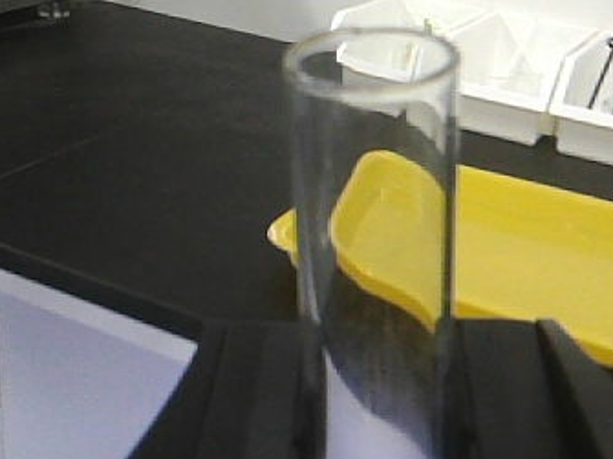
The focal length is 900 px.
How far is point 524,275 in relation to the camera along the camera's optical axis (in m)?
0.806

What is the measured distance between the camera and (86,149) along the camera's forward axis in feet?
3.334

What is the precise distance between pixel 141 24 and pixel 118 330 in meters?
0.856

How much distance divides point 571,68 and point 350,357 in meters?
1.029

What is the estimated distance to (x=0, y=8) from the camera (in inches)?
55.75

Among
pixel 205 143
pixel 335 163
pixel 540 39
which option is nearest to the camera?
pixel 335 163

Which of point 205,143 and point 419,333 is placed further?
point 205,143

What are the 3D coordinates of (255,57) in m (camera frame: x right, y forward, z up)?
(-0.078, 1.373, 0.263)

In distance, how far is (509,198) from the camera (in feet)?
3.002

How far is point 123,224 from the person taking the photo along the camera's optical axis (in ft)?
2.810

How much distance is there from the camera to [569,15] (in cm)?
123.0

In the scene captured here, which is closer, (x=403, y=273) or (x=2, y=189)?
(x=403, y=273)

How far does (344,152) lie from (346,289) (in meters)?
0.016

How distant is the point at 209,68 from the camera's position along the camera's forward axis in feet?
4.302

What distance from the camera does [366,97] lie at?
0.317ft

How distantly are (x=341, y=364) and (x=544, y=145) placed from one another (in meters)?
1.047

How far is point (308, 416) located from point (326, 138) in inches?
1.20

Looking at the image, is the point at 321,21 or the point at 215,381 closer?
the point at 215,381

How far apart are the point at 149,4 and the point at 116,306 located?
0.948 m

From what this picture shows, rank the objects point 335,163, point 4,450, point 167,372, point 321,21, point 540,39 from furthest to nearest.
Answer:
1. point 321,21
2. point 540,39
3. point 4,450
4. point 167,372
5. point 335,163

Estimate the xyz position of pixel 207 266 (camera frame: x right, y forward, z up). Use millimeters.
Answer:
(-84, 795, -31)

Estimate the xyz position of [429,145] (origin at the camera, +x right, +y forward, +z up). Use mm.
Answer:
(14, 100, 9)

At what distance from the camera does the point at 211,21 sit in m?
1.535
